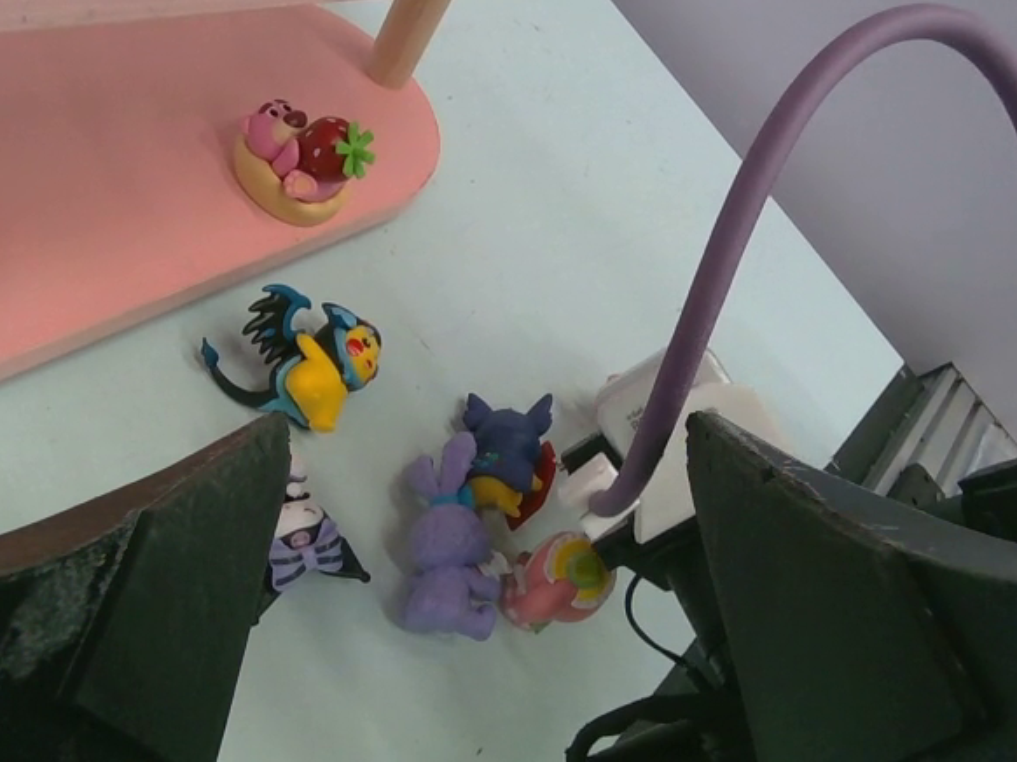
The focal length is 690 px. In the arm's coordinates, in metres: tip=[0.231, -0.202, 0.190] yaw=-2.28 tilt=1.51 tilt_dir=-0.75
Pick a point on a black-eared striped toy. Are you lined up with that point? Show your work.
Black-eared striped toy: pixel (303, 526)
Where the gripper would land if lowered vertically: (276, 618)
Error right in the picture ≈ -0.002 m
Error up in the picture ≈ 0.029 m
Picture right, in the arm's axes = (cos(yaw), sin(yaw)) = (cos(-2.28), sin(-2.28)) = (-0.651, -0.759)
Picture up, in the arm's axes = (-sin(yaw), cos(yaw)) = (0.759, -0.651)
Move = error right · picture right + error up · picture up = -0.002 · (-0.651, -0.759) + 0.029 · (0.759, -0.651) = (0.023, -0.017) m
New position = tip + move = (0.231, -0.202) + (0.023, -0.017) = (0.254, -0.219) m
Distance to move = √(0.023² + (-0.017)²) = 0.029 m
Lined up (within 0.02 m)? 0.029 ≥ 0.02, so no
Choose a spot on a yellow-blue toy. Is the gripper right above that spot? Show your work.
Yellow-blue toy: pixel (315, 362)
Where the gripper would land if lowered vertically: (276, 618)
Error right in the picture ≈ -0.009 m (measured in the arm's xy plane; from this camera angle, the point appears right of the landing spot)
Error up in the picture ≈ 0.103 m
Picture right, in the arm's axes = (cos(yaw), sin(yaw)) = (cos(-2.28), sin(-2.28)) = (-0.651, -0.759)
Picture up, in the arm's axes = (-sin(yaw), cos(yaw)) = (0.759, -0.651)
Move = error right · picture right + error up · picture up = -0.009 · (-0.651, -0.759) + 0.103 · (0.759, -0.651) = (0.084, -0.060) m
New position = tip + move = (0.231, -0.202) + (0.084, -0.060) = (0.315, -0.262) m
Distance to move = √(0.084² + (-0.060)²) = 0.103 m
Lined up (within 0.02 m)? 0.103 ≥ 0.02, so no
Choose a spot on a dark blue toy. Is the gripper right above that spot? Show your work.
Dark blue toy: pixel (507, 434)
Where the gripper would land if lowered vertically: (276, 618)
Error right in the picture ≈ 0.092 m
Error up in the picture ≈ 0.094 m
Picture right, in the arm's axes = (cos(yaw), sin(yaw)) = (cos(-2.28), sin(-2.28)) = (-0.651, -0.759)
Picture up, in the arm's axes = (-sin(yaw), cos(yaw)) = (0.759, -0.651)
Move = error right · picture right + error up · picture up = 0.092 · (-0.651, -0.759) + 0.094 · (0.759, -0.651) = (0.011, -0.131) m
New position = tip + move = (0.231, -0.202) + (0.011, -0.131) = (0.242, -0.333) m
Distance to move = √(0.011² + (-0.131)²) = 0.131 m
Lined up (within 0.02 m)? 0.131 ≥ 0.02, so no
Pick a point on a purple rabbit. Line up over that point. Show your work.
Purple rabbit: pixel (446, 539)
Where the gripper would land if lowered vertically: (276, 618)
Error right in the picture ≈ 0.058 m
Error up in the picture ≈ 0.032 m
Picture right, in the arm's axes = (cos(yaw), sin(yaw)) = (cos(-2.28), sin(-2.28)) = (-0.651, -0.759)
Picture up, in the arm's axes = (-sin(yaw), cos(yaw)) = (0.759, -0.651)
Move = error right · picture right + error up · picture up = 0.058 · (-0.651, -0.759) + 0.032 · (0.759, -0.651) = (-0.013, -0.065) m
New position = tip + move = (0.231, -0.202) + (-0.013, -0.065) = (0.218, -0.267) m
Distance to move = √((-0.013)² + (-0.065)²) = 0.066 m
Already lined up (within 0.02 m)? 0.066 ≥ 0.02, so no
